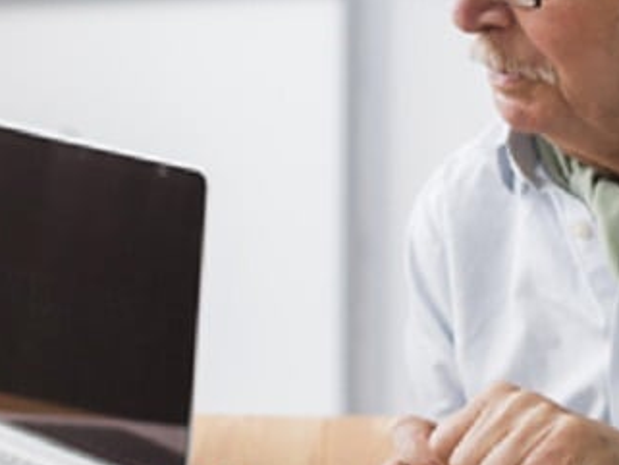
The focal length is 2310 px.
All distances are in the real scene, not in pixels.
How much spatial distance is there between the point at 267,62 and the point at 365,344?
0.46 m

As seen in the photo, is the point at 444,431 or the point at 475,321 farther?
the point at 475,321

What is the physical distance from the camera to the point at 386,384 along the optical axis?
3609mm

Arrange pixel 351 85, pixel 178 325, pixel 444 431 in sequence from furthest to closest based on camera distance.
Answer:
pixel 351 85
pixel 178 325
pixel 444 431

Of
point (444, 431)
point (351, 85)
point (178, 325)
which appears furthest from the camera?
point (351, 85)

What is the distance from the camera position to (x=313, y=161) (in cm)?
357

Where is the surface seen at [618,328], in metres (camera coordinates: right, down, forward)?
(0.22, 0.07, 1.68)

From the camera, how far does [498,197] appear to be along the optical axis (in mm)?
1799

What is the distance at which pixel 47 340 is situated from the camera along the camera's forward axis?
74.5 inches

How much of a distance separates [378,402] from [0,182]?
68.9 inches

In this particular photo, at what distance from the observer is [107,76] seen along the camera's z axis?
358cm

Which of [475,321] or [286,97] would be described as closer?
[475,321]

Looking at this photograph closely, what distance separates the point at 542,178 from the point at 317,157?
5.94 ft

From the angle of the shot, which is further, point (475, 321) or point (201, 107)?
point (201, 107)

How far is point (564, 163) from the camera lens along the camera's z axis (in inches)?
70.2

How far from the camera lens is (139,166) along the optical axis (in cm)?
180

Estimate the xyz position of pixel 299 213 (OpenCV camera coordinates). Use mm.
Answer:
(-15, -30, 3588)

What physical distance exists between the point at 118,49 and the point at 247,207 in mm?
318

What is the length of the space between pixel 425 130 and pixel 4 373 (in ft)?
5.40

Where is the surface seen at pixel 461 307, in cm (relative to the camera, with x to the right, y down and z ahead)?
(12, 6, 179)

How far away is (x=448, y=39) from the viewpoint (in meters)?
3.46

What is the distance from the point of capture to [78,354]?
6.12ft

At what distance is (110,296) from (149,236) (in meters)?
0.07
